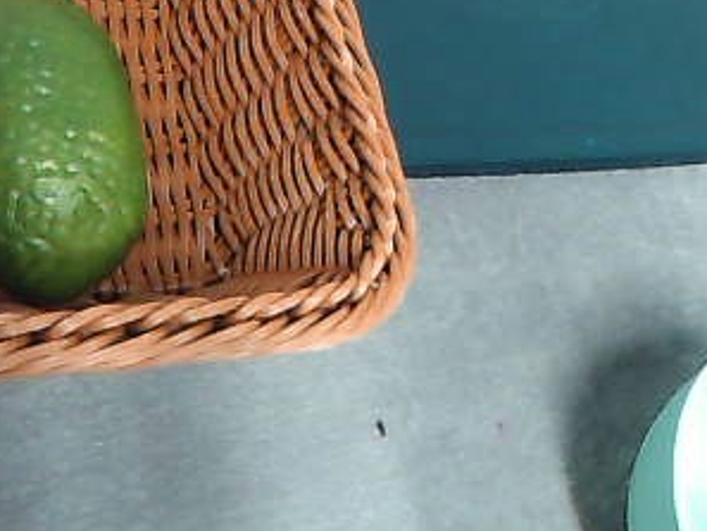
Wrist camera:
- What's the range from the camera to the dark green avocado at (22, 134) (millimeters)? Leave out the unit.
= 254
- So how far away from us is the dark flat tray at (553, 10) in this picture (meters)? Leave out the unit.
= 0.436
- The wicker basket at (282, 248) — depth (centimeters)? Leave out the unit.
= 30.7
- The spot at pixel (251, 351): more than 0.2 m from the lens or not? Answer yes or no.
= yes
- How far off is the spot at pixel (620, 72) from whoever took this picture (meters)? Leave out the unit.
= 0.438
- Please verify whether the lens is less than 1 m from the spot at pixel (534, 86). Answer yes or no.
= yes
